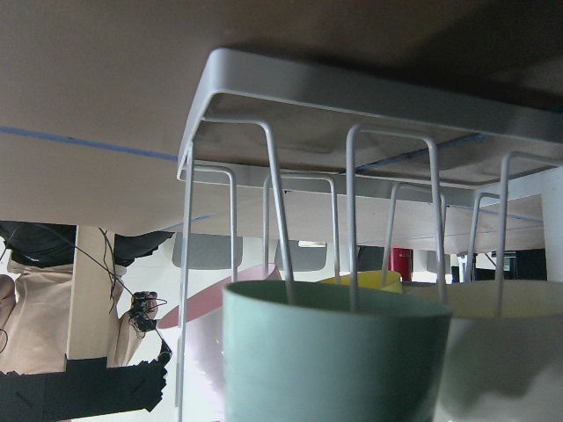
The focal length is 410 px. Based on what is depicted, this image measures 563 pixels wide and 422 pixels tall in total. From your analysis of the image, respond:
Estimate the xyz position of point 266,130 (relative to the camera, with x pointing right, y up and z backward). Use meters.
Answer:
(-0.006, 0.032, -0.157)

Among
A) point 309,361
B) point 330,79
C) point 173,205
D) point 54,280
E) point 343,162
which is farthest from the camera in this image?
point 54,280

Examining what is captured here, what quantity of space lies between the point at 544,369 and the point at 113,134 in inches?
8.27

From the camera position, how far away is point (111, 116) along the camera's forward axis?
0.19 m

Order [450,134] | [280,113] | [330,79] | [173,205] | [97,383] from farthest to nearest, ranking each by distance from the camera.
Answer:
[97,383] > [173,205] > [450,134] > [280,113] > [330,79]

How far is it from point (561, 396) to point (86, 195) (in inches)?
14.30

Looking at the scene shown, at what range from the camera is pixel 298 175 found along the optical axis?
9.56 inches

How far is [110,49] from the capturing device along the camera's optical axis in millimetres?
132

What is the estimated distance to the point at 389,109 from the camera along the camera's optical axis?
0.478 ft

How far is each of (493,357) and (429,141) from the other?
0.298 ft

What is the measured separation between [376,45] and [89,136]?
0.511 ft

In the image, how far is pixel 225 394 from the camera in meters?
0.13

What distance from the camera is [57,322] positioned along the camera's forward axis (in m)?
1.46

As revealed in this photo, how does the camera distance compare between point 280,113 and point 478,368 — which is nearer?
point 478,368

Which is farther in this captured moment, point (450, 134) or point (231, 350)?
point (450, 134)

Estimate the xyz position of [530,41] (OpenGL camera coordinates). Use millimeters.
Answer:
(76, 52, -124)

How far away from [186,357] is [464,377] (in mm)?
135

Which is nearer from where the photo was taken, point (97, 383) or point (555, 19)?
point (555, 19)

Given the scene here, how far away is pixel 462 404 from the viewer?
0.481ft

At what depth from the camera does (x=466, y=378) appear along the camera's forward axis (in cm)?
14.4

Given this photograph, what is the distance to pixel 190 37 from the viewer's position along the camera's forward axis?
0.12 metres

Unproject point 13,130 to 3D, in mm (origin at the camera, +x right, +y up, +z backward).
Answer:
(-135, 42, -205)

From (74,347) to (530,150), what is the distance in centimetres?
119.0
